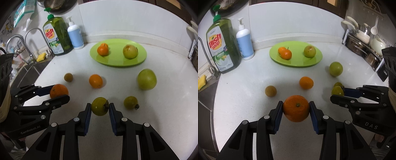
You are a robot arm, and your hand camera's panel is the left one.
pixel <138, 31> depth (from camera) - 28.0 cm
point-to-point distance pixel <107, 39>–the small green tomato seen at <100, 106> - 33.6 cm
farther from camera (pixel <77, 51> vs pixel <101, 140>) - pixel <77, 51>
